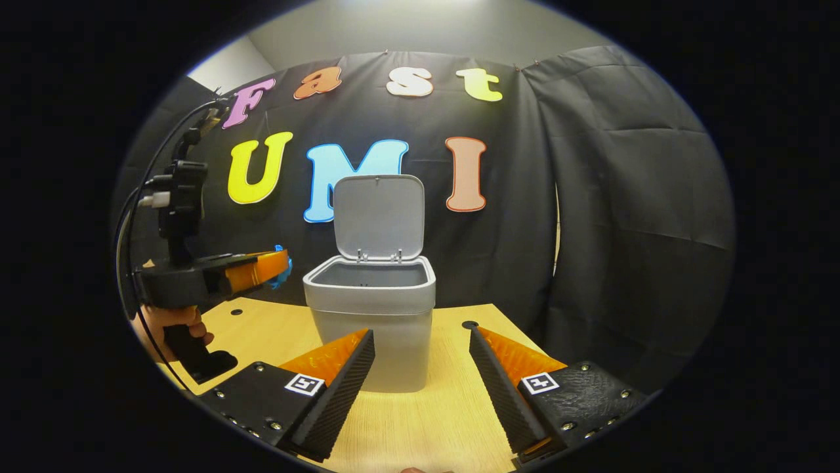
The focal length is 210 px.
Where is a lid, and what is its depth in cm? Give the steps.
Position in the image: (377, 201)
Edge pixels: (334, 217), (424, 217)
Apparent span = 424 - 334 = 90 px
Physical span: about 18.5 cm
Distance = focal length * physical span / apparent span = 210 * 18.5 / 90 = 43.2 cm
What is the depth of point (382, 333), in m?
0.253
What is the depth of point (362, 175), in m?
0.375
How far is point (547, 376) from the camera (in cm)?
6.0
